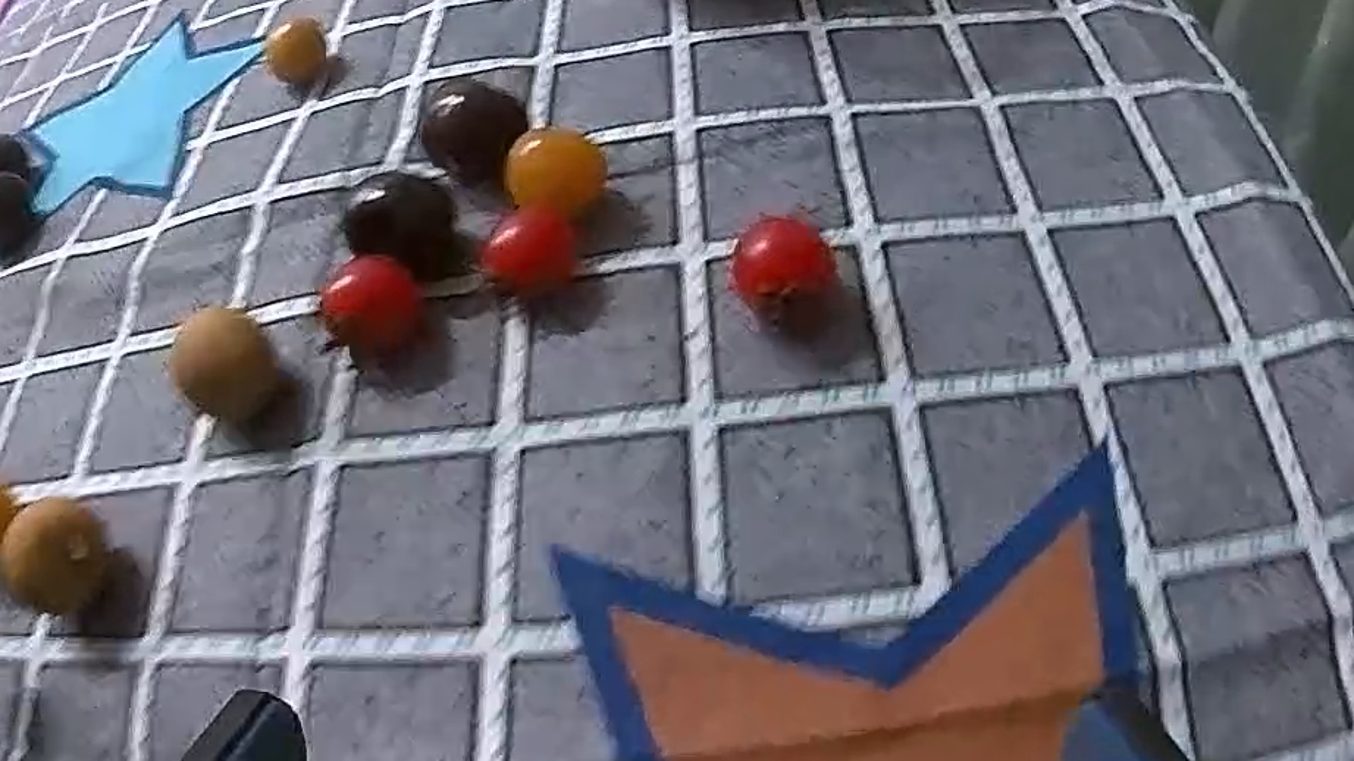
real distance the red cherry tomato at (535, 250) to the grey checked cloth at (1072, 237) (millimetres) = 121
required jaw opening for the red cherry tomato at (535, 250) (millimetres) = 21
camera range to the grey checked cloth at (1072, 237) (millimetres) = 190
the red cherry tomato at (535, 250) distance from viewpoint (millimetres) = 189
